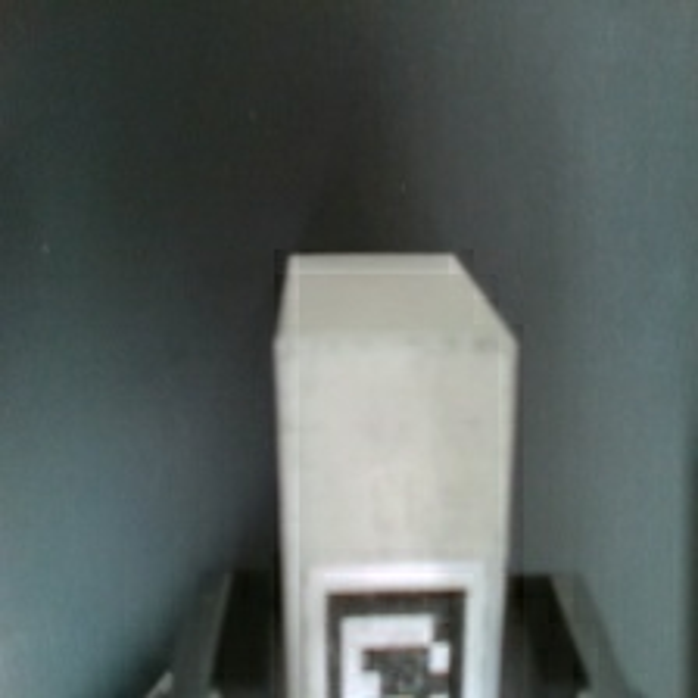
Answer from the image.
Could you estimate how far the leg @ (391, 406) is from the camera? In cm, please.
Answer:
approximately 6 centimetres
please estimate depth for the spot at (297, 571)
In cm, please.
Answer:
approximately 7 centimetres
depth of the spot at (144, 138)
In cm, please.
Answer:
approximately 8 centimetres
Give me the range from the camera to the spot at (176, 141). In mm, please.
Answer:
approximately 84 millimetres
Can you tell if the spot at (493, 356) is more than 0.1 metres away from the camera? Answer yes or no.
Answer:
no
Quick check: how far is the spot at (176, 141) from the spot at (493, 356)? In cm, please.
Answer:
approximately 6 centimetres
